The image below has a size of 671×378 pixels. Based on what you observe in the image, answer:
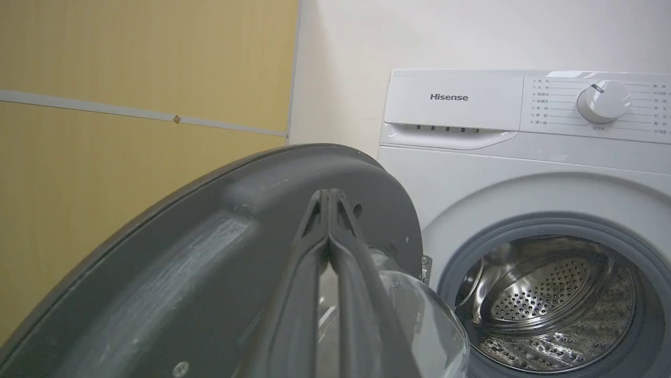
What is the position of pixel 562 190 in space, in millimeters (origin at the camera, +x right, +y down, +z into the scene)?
(333, 12, 360)

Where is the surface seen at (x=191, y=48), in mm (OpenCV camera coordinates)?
(-334, -315, 588)

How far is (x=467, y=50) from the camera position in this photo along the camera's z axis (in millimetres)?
721

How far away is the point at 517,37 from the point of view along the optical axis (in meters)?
0.68

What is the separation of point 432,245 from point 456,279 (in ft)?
0.22

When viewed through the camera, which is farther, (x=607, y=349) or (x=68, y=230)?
(x=68, y=230)

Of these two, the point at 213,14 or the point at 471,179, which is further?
the point at 213,14

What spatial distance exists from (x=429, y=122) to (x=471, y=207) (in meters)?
0.15

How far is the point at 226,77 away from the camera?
0.70 metres

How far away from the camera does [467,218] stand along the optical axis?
41.2 centimetres

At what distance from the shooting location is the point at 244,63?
735 mm

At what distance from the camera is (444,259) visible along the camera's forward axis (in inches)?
17.04

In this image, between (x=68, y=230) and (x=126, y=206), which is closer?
(x=68, y=230)

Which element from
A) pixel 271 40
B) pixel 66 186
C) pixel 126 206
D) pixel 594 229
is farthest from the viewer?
pixel 271 40

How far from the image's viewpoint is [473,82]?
38.3cm

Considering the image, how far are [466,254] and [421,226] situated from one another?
0.278ft

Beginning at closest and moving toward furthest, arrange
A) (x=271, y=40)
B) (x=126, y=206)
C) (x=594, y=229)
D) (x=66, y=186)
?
(x=594, y=229), (x=66, y=186), (x=126, y=206), (x=271, y=40)

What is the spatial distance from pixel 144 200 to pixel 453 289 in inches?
27.33

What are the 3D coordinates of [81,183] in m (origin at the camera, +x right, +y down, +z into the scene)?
(-0.503, 0.003, 0.489)

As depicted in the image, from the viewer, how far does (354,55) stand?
0.84 metres

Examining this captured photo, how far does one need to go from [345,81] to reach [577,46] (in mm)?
647

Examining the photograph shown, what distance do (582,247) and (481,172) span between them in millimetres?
369

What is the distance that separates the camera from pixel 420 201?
1.381ft
